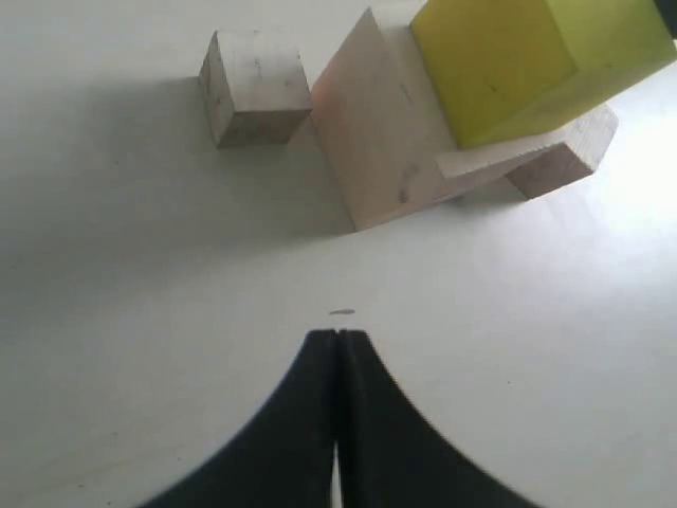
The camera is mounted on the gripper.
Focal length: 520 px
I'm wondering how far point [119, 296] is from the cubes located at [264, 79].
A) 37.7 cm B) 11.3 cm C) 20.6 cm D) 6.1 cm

B)

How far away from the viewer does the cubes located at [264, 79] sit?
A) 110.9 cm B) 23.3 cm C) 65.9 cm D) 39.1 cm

B)

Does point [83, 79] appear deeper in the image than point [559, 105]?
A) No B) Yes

B)

